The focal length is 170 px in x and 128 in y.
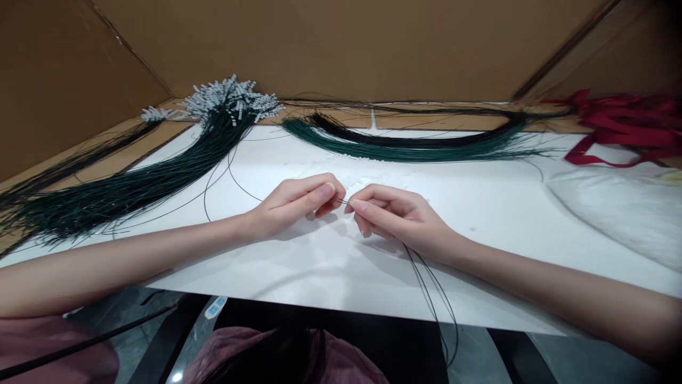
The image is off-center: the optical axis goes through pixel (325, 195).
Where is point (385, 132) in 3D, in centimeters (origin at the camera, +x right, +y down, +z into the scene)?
(12.4, -17.4, 34.8)

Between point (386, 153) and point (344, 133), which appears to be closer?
point (386, 153)

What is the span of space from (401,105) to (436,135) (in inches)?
6.74

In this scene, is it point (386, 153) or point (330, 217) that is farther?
point (386, 153)

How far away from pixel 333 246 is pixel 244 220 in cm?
10.5

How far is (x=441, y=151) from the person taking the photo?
0.972 ft

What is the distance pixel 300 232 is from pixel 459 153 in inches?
12.68

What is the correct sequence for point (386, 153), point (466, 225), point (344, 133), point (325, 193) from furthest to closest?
point (344, 133), point (386, 153), point (466, 225), point (325, 193)

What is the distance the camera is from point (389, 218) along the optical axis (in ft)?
0.466

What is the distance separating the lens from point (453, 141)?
1.041ft

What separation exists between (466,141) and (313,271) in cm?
39.4

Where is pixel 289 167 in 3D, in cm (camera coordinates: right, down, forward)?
(-6.4, -6.4, 29.1)

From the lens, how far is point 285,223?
15.4cm

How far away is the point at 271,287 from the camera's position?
0.552 ft

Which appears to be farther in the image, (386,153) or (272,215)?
(386,153)

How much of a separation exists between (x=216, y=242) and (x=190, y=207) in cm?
11.8

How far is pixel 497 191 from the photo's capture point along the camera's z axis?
0.785ft

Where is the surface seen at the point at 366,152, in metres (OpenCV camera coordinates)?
(0.072, -0.102, 0.298)

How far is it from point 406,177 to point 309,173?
15.5cm

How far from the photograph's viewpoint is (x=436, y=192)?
241 mm

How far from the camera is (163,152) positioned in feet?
1.065

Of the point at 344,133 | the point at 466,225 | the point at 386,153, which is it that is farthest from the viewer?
the point at 344,133

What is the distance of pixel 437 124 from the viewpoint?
36.2 cm
